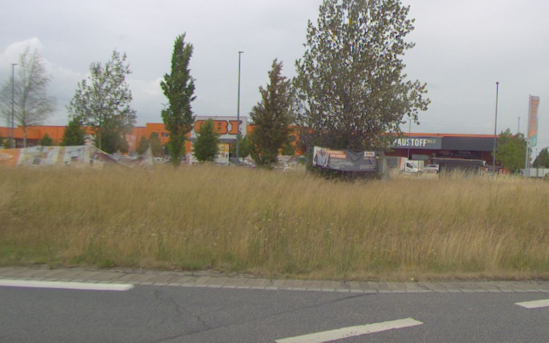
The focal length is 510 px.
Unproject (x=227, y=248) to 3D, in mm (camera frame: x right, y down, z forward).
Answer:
(-713, 1187, 8356)

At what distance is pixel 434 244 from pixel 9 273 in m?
6.43

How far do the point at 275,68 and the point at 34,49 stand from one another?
1942 centimetres

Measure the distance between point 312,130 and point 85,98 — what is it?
45.3 feet

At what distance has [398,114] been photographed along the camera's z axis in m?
24.7

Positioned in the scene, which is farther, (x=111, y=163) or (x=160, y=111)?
(x=160, y=111)

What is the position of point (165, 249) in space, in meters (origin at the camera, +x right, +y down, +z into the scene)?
(-1.67, 1.18, 8.42)

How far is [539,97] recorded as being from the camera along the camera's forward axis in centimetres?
5229

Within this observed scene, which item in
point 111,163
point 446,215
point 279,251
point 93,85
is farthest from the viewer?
point 93,85

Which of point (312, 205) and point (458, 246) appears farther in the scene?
point (312, 205)

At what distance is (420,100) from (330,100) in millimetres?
4920

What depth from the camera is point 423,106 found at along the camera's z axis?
950 inches

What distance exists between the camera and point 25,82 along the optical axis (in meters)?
39.5

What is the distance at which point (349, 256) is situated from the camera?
8.41 meters

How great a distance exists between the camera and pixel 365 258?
26.9ft

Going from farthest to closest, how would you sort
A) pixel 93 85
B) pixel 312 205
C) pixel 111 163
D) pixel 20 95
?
1. pixel 20 95
2. pixel 93 85
3. pixel 111 163
4. pixel 312 205

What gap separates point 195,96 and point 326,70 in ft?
22.2

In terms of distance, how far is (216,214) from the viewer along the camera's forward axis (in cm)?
1256

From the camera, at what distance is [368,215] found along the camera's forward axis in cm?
1150

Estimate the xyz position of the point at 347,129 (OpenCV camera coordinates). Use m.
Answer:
(3.44, -1.90, 24.02)

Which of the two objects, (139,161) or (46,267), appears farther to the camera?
(139,161)

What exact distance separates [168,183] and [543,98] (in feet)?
161

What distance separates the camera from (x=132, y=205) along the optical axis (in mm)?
12421
